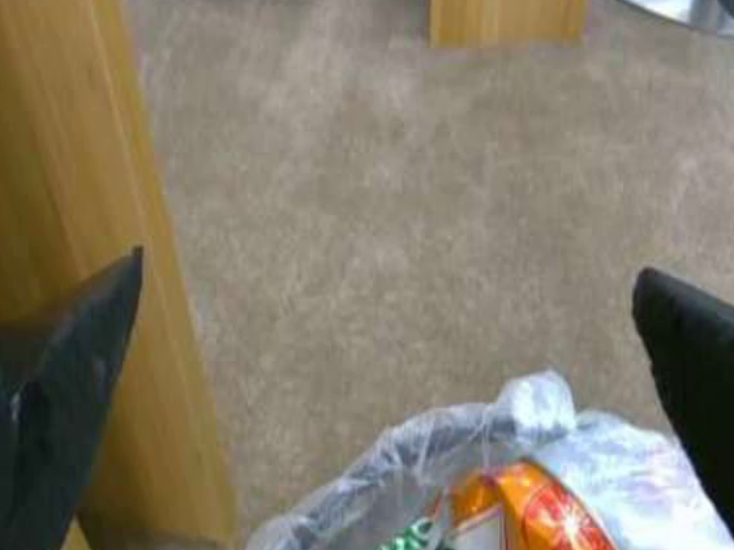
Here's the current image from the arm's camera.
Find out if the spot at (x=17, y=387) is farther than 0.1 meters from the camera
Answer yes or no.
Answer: no
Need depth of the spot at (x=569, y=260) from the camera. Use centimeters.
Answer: 78.9 centimeters
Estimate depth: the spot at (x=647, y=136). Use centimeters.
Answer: 93.8 centimeters
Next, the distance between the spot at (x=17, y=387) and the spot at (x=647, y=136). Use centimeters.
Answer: 98.2 centimeters
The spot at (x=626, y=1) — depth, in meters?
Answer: 1.174 meters
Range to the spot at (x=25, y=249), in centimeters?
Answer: 38.9 centimeters
